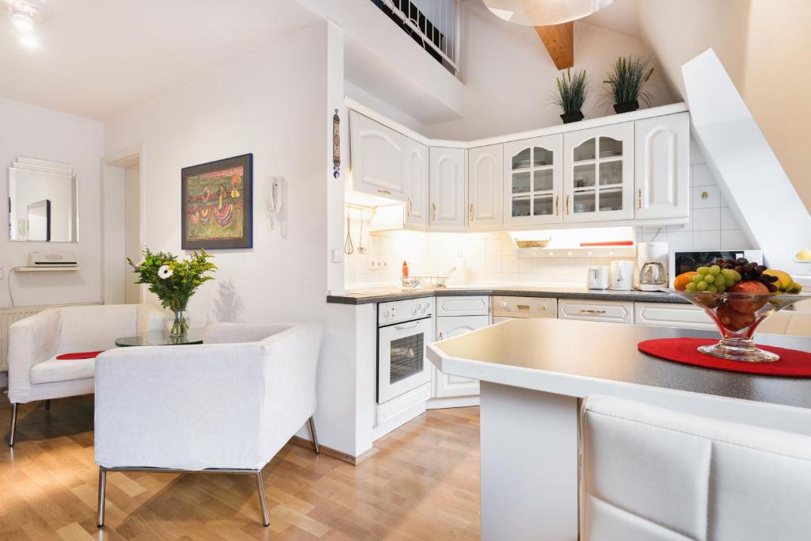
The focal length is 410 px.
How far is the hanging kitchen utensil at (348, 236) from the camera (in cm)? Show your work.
Edge pixels: (349, 215), (348, 254)
Real size ≈ 30.7 cm
Size in pixels = sqrt((349 - 348)^2 + (254 - 215)^2) = 39 px
Distance from the camera = focal length * real size / size in pixels = 410 * 30.7 / 39 = 322.7 cm
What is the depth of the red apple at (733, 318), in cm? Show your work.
Edge pixels: (717, 316), (755, 316)
Real size ≈ 9.3 cm
Size in pixels = 755 - 717 = 38 px
Distance from the camera = focal length * real size / size in pixels = 410 * 9.3 / 38 = 100.3 cm
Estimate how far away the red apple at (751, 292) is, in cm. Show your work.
Edge pixels: (730, 292), (770, 292)
Real size ≈ 9.0 cm
Size in pixels = 770 - 730 = 40 px
Distance from the camera = focal length * real size / size in pixels = 410 * 9.0 / 40 = 92.2 cm
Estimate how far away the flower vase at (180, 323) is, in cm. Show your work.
Edge pixels: (180, 309), (180, 339)
Real size ≈ 19.1 cm
Size in pixels = 339 - 309 = 30 px
Distance from the camera = focal length * real size / size in pixels = 410 * 19.1 / 30 = 261.0 cm
